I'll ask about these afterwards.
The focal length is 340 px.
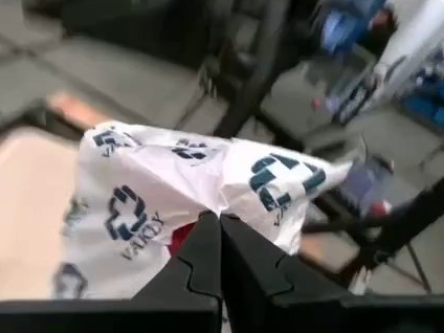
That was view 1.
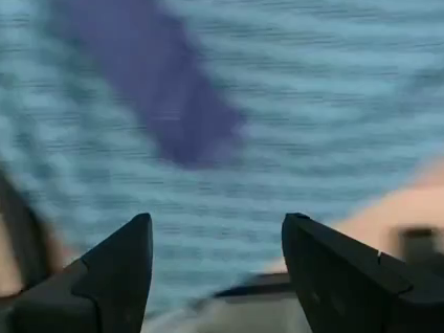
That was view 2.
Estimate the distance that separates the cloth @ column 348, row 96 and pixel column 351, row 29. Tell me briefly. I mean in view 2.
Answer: Roughly 34 mm in a straight line.
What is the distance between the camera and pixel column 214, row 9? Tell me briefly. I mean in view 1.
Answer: Maybe 190 mm.
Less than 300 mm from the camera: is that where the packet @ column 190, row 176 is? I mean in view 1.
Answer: yes
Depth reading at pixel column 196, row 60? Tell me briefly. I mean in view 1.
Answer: Close to 204 mm.
